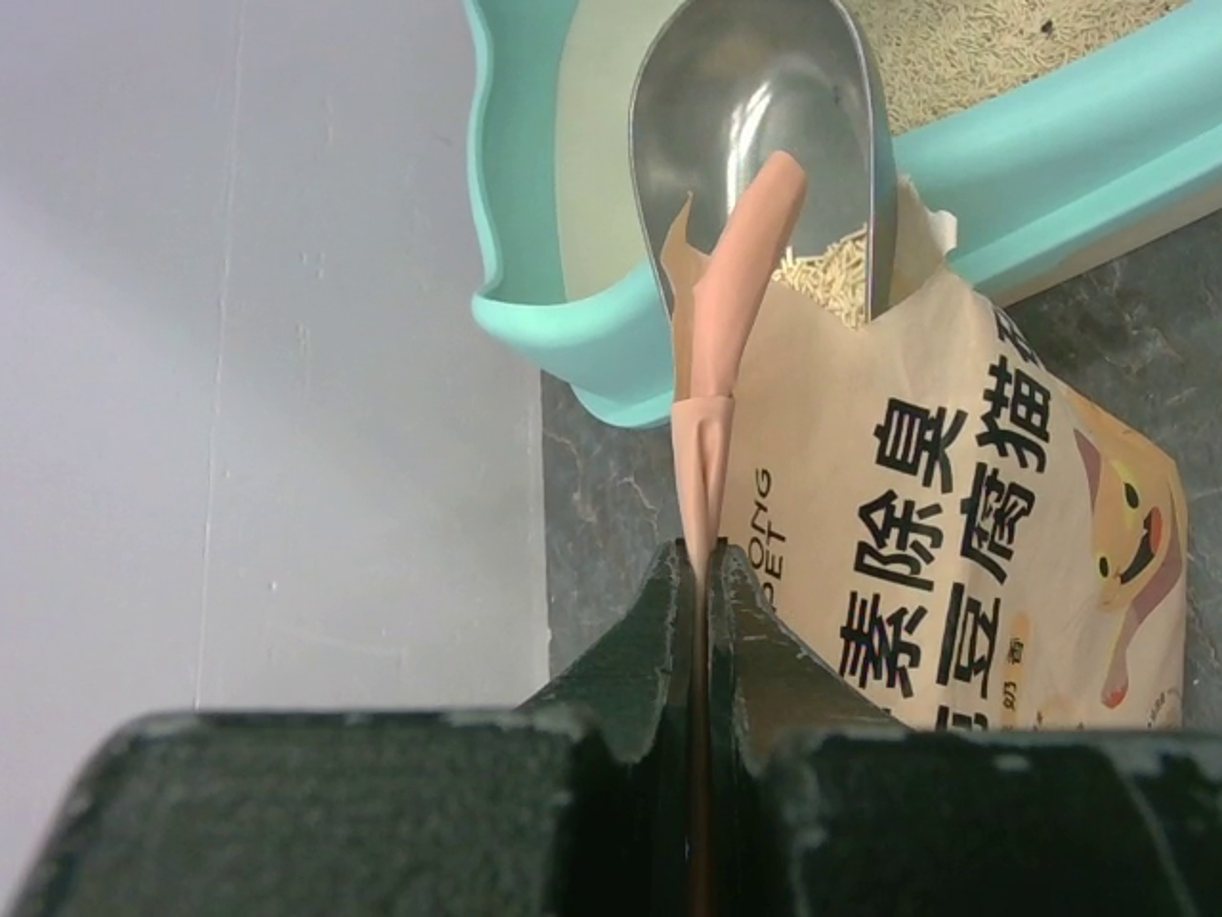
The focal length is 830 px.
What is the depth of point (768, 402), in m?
0.185
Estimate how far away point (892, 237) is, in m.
0.221
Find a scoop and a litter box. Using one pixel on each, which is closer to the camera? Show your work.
Scoop: pixel (755, 81), depth ≈ 23.1 cm
Litter box: pixel (1081, 163), depth ≈ 27.6 cm
Compare the depths: 23.1 < 27.6
Answer: scoop
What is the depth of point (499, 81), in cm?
49.7
